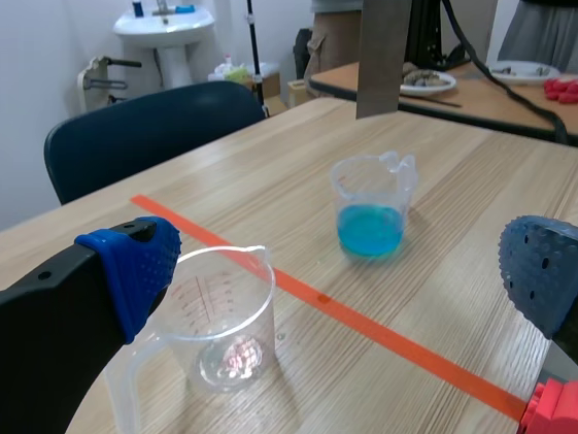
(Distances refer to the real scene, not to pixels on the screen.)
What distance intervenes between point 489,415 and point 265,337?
17.4cm

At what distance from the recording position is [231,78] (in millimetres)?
2317

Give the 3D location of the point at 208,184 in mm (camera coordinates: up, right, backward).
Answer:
(50, -121, -620)

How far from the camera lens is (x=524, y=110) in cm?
77.6

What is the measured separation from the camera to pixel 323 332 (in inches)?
14.31

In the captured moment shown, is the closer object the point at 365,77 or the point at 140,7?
the point at 365,77

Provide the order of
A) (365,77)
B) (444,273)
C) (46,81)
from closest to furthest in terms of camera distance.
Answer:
(365,77) < (444,273) < (46,81)

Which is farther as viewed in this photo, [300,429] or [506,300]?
[506,300]

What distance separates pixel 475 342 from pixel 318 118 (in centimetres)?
58.8

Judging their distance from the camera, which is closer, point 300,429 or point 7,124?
point 300,429

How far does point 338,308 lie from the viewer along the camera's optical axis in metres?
0.386

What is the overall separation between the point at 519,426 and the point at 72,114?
8.078ft

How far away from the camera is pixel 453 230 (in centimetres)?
47.7

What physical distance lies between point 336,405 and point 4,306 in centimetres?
28.3

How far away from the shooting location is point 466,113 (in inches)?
30.84

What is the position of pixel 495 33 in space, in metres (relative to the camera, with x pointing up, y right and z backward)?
(1.272, 1.426, -2.719)

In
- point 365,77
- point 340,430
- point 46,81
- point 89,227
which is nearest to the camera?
point 340,430

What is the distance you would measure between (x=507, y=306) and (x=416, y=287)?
85 mm

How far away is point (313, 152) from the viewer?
0.692 metres

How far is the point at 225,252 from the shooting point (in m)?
0.332

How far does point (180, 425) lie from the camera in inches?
11.85

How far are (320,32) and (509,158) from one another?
0.941 metres

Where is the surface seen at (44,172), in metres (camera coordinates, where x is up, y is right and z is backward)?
(0.230, -1.265, -2.149)
